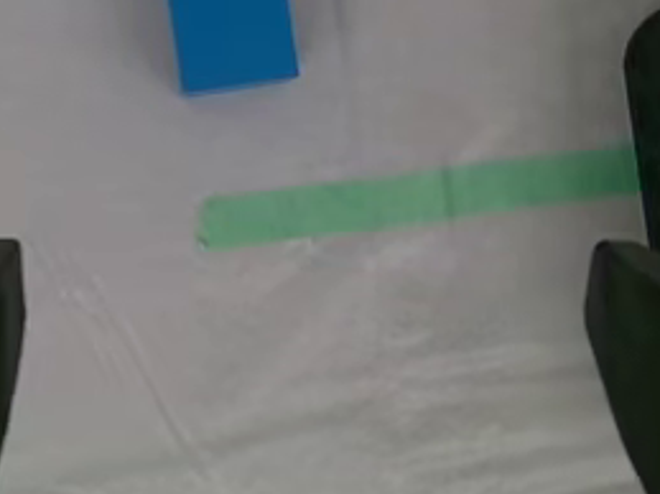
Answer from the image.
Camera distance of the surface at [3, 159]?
Approx. 34.9 cm
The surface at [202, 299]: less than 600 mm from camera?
Yes
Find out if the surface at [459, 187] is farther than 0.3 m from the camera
Yes
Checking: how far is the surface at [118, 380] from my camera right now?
Approx. 36.3 cm
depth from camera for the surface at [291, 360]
Approx. 37.2 cm
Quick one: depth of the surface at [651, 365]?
Approx. 9.6 cm
